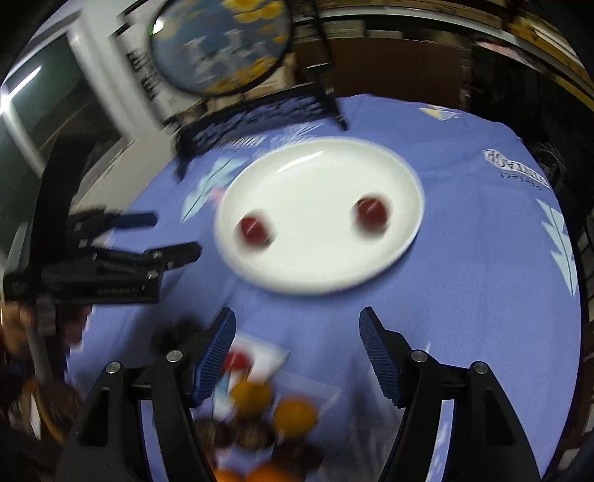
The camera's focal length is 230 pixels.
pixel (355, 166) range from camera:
31 centimeters
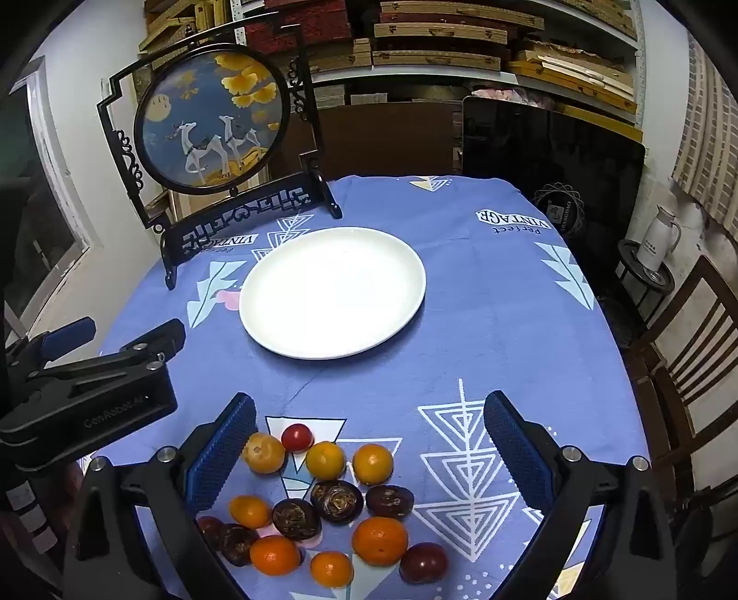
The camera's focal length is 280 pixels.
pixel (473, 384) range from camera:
29 centimeters
